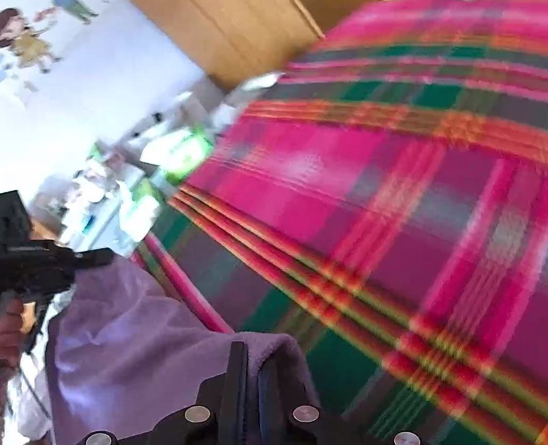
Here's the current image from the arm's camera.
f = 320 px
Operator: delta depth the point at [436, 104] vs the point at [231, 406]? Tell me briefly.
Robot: Depth difference is 122 millimetres.
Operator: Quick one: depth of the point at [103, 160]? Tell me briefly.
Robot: I'd say 1165 millimetres.
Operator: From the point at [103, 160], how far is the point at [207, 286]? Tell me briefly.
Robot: Approximately 1179 millimetres.
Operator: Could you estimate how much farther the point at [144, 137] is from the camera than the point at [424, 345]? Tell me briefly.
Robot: About 1077 millimetres further away.
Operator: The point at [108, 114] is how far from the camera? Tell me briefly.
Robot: Approximately 1313 millimetres.
